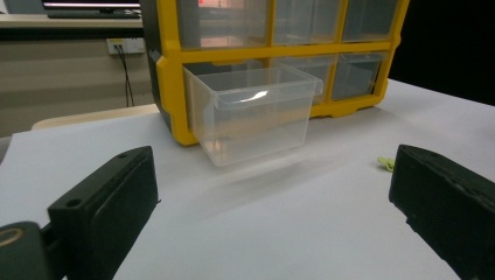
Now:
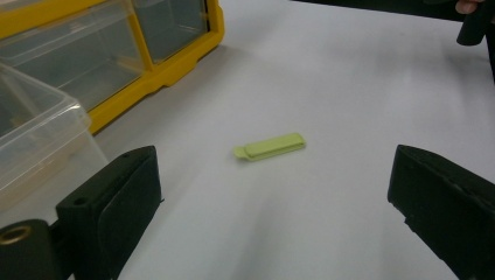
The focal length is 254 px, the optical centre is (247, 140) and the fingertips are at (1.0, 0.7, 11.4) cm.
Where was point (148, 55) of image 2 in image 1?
[330, 92]
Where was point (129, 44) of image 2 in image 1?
[323, 82]
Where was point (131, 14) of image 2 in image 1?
[333, 64]
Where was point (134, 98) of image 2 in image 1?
[311, 114]
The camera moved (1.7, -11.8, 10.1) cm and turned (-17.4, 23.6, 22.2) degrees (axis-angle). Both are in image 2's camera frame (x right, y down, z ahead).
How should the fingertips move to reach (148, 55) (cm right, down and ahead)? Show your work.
In image 1: (330, 92)
Lens distortion: small
Corrected for the turn = (330, 92) rotated by (17.4, -23.6, -22.2) degrees = (185, -2)
Parallax in y = -2 - 55 = -57 px
Pixels from centre = -2 - 140 = -142 px
Depth = (focal length * move down - pixels from centre * move ahead) / parallax = (254 * (-11.8) - (-142) * 10.1) / (-57) = (-2997.2 - (-1434.2)) / (-57) = -1563 / (-57) = 27.4 cm
Right of the camera = (x - centre x) * depth / focal length = (148 - 247) * 27.4 / 254 = -10.7 cm
Down from the camera = (y - centre y) * depth / focal length = (55 - 140) * 27.4 / 254 = -9.2 cm
From the fingertips = (right, down, depth) - fingertips = (-10.7, -9.2, 27.4) - (1.0, 0.7, 11.4) = (-11.7, -9.9, 16.0) cm
Would the fingertips close on that exact spot? no
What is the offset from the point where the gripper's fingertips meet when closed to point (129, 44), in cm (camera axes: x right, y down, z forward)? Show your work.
In image 1: (323, 82)
Lens distortion: small
Corrected for the turn = (323, 82) rotated by (17.4, -23.6, -22.2) degrees = (174, -13)
Parallax in y = -13 - 44 = -57 px
Pixels from centre = -13 - 140 = -153 px
Depth = (focal length * move down - pixels from centre * move ahead) / parallax = (254 * (-11.8) - (-153) * 10.1) / (-57) = (-2997.2 - (-1545.3)) / (-57) = -1451.9 / (-57) = 25.5 cm
Right of the camera ≈ -12.0 cm
Down from the camera ≈ -9.6 cm
From the fingertips = (right, down, depth) - fingertips = (-12.0, -9.6, 25.5) - (1.0, 0.7, 11.4) = (-13.0, -10.3, 14.1) cm
Would the fingertips close on that exact spot? no
